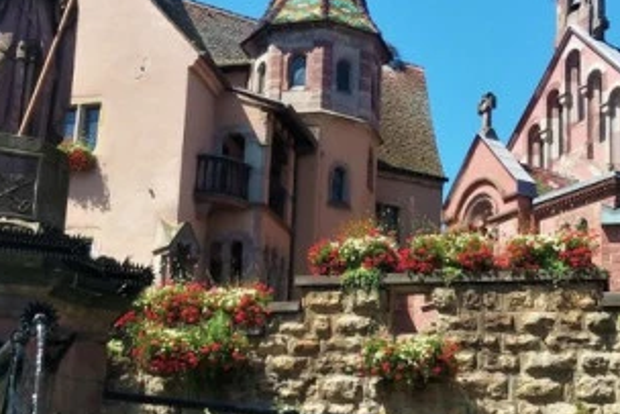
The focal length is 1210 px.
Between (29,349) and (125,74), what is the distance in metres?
21.4

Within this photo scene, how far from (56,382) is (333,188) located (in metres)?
24.0

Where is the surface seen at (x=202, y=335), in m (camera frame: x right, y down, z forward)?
(-1.24, 1.50, 14.30)

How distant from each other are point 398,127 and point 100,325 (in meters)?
31.0

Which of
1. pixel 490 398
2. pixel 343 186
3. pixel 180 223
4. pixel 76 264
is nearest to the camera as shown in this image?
pixel 76 264

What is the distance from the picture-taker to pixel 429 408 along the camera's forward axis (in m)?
13.8

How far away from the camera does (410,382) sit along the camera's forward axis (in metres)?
13.7

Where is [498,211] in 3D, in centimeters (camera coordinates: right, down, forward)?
(563, 12, 3597)

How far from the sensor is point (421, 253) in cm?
1459

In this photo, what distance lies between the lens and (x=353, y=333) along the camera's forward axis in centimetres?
1439

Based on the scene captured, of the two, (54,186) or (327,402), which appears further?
(327,402)

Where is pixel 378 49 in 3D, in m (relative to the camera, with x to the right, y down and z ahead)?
(1.85, -4.25, 32.79)

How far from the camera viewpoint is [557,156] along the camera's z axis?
42.7m

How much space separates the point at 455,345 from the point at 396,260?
4.57 ft

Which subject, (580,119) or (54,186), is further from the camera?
(580,119)

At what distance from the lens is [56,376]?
844 cm

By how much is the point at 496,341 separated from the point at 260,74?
19.9 m

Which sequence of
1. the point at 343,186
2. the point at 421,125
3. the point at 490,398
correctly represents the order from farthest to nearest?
the point at 421,125
the point at 343,186
the point at 490,398

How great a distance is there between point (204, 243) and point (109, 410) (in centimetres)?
1378

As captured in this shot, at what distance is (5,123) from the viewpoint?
9.02m

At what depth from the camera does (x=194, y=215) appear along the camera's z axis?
27914 mm

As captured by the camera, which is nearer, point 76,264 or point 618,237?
point 76,264

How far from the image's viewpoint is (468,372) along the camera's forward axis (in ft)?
45.6
